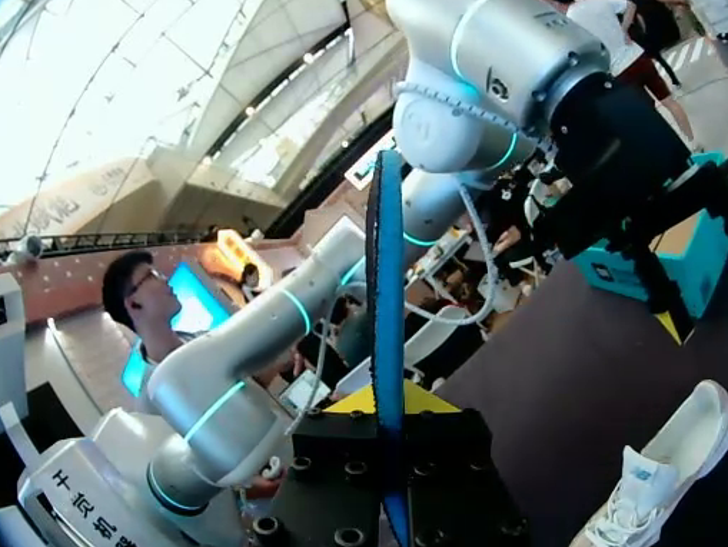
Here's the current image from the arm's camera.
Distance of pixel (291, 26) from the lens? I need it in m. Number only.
3.89
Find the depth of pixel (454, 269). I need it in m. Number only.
2.80
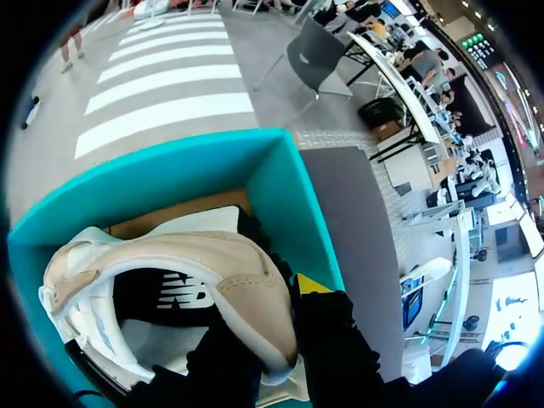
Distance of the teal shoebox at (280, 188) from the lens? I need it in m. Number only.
0.16
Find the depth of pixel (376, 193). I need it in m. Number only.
0.39
